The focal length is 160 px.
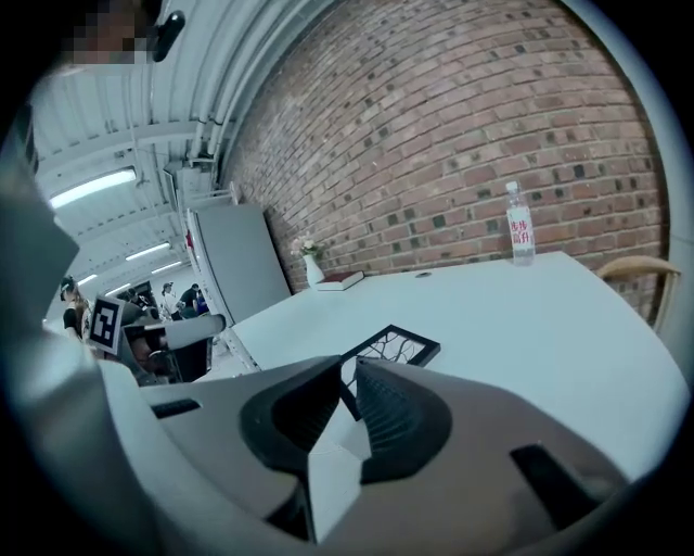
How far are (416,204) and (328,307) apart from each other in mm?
513

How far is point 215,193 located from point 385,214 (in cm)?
192.0

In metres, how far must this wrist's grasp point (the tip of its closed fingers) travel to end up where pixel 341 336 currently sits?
0.276

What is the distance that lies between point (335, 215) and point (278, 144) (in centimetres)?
75.0

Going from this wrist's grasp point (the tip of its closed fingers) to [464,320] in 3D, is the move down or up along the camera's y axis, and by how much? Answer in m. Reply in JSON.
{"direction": "down", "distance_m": 0.036}

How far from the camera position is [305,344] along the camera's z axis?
372 millimetres

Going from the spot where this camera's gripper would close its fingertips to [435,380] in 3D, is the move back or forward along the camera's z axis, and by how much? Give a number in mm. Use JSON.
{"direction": "back", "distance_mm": 43}

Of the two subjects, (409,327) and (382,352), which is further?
(409,327)

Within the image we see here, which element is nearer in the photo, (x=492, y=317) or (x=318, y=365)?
(x=318, y=365)

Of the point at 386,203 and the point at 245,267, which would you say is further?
the point at 245,267

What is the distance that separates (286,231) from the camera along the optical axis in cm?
118.5

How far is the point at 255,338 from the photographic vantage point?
0.490 m

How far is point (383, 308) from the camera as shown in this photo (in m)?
0.429

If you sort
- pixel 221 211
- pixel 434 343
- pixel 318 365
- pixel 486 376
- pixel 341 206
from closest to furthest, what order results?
pixel 318 365
pixel 486 376
pixel 434 343
pixel 341 206
pixel 221 211

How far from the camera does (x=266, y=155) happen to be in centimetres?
106.1

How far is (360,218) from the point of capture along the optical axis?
75.4cm

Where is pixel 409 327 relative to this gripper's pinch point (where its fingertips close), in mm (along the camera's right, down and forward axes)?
(133, 57, 203)

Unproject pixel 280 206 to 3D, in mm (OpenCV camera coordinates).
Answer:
(-507, -502, 1138)

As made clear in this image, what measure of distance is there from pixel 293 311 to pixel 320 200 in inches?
24.13

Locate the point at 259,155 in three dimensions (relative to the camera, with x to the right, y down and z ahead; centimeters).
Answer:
(-74.4, -99.7, 111.5)

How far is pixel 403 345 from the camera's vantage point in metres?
0.248

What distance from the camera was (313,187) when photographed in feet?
2.844

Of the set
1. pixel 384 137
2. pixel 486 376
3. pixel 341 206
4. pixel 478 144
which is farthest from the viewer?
pixel 341 206

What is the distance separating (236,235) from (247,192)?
2.347ft

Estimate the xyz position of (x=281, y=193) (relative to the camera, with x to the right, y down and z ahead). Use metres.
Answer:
(-0.481, -0.579, 1.079)

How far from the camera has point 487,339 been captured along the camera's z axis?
0.636 ft

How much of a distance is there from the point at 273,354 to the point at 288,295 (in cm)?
99.9
